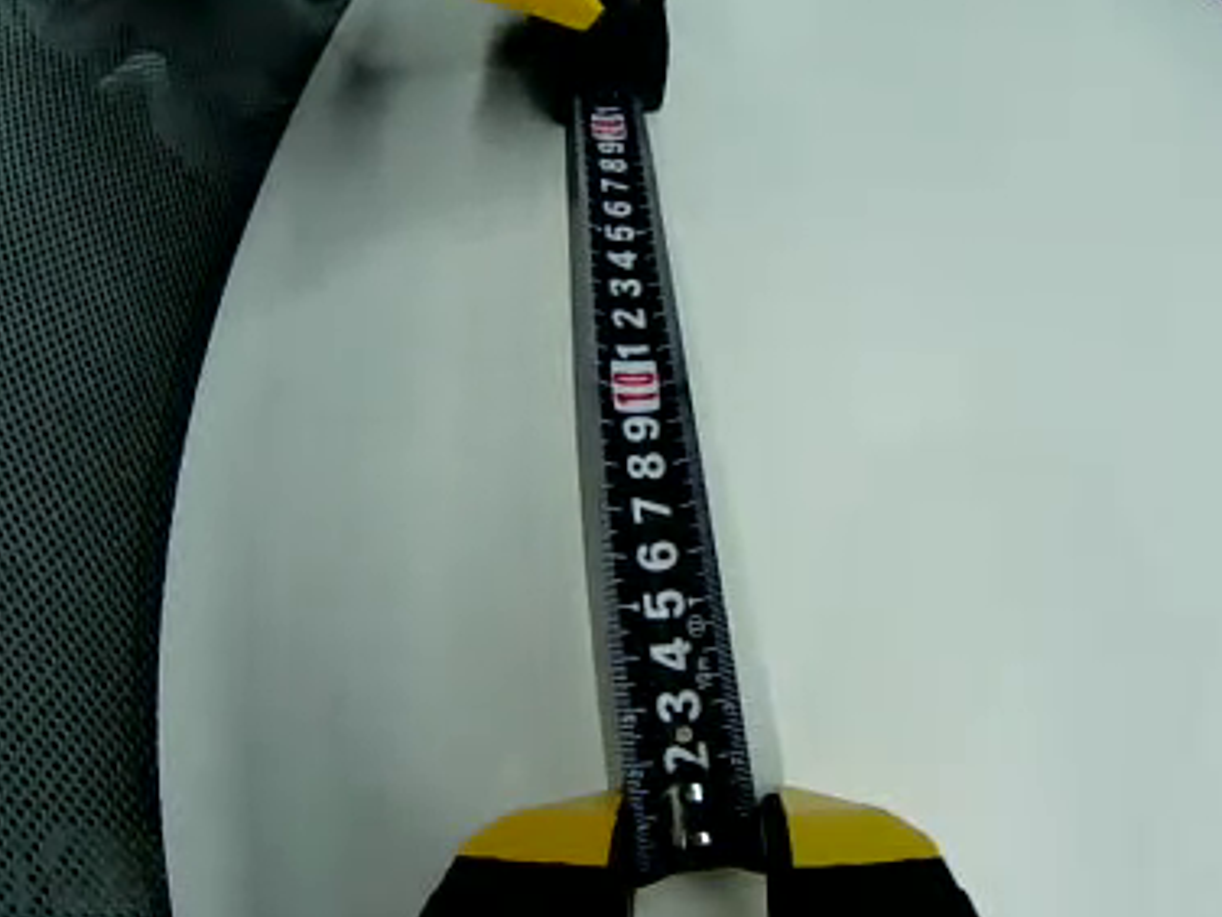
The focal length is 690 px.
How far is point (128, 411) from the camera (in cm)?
17.2
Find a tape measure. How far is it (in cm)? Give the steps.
Pixel: (664, 638)
Opposite edges: (586, 493), (699, 478)
Size in pixels = √((699 - 586)² + (493 - 478)²) = 114 px
Actual size ≈ 2.2 cm
Depth = focal length × actual size / size in pixels = 690 × 2.2 / 114 = 13.3 cm
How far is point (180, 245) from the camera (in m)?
0.199
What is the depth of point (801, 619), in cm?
14.0
